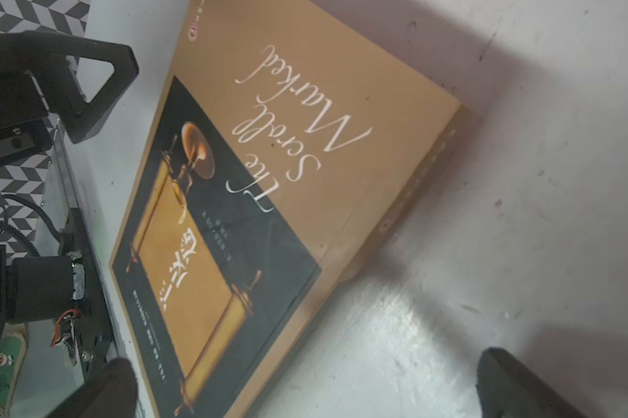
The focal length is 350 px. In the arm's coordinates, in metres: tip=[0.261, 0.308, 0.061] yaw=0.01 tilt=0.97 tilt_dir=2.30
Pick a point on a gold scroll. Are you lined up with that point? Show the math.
Gold scroll: pixel (198, 292)
Going straight down, the gripper lands at: (370, 341)
Gap right in the picture ≈ -0.072 m
Gap up in the picture ≈ 0.013 m
Picture right, in the arm's axes = (cos(yaw), sin(yaw)) = (cos(0.01), sin(0.01)) = (1.000, 0.010)
Picture up, in the arm's axes = (-sin(yaw), cos(yaw)) = (-0.010, 1.000)
Move = gap right × picture right + gap up × picture up = -0.072 × (1.000, 0.010) + 0.013 × (-0.010, 1.000) = (-0.072, 0.012) m
Goal = tip + move = (0.261, 0.308) + (-0.072, 0.012) = (0.189, 0.320) m
Length of the move = √((-0.072)² + 0.012²) = 0.073 m
Lined up (within 0.02 m)? 0.073 ≥ 0.02, so no
